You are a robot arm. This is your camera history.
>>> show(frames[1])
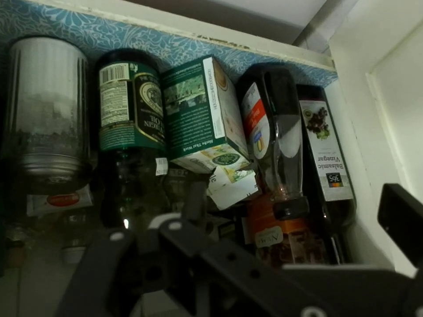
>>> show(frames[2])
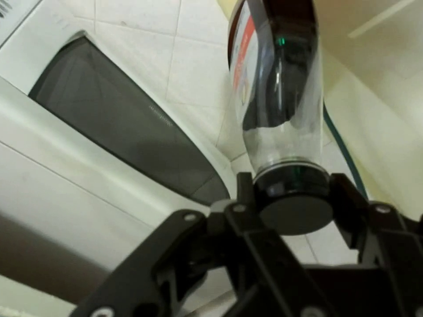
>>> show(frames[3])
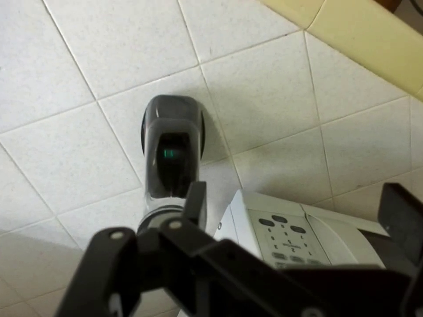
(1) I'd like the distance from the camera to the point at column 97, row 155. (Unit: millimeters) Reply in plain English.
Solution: Estimated at 355 millimetres.
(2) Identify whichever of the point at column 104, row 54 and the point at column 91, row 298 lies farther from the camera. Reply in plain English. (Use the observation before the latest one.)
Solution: the point at column 104, row 54
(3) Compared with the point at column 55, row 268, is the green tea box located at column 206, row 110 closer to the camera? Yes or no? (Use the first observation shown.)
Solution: yes
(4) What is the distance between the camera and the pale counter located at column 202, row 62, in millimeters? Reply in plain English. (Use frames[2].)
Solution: It's 506 millimetres away.
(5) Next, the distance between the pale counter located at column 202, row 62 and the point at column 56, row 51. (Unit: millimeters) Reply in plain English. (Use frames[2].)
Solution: My estimate is 246 millimetres.
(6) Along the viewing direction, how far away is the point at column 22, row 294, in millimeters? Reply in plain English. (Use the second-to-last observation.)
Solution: Maybe 242 millimetres.
